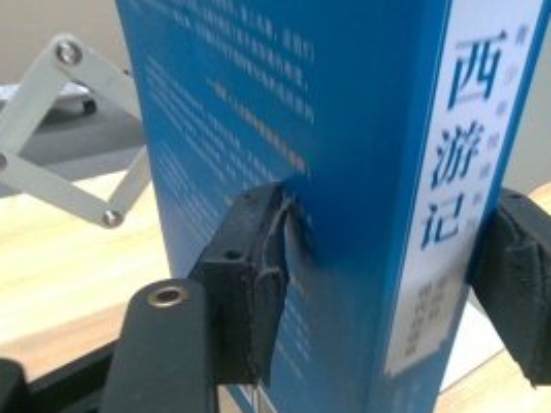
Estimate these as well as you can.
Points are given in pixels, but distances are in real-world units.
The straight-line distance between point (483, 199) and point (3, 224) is 34.7 cm.
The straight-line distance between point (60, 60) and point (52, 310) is 14.6 cm.
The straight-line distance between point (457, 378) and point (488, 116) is 20.4 cm.
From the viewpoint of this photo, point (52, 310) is 27.2 cm away.
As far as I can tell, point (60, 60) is 19.9 cm from the camera.
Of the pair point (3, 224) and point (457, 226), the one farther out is point (3, 224).
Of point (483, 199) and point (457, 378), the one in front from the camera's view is point (483, 199).
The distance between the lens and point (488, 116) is 6.4 cm.
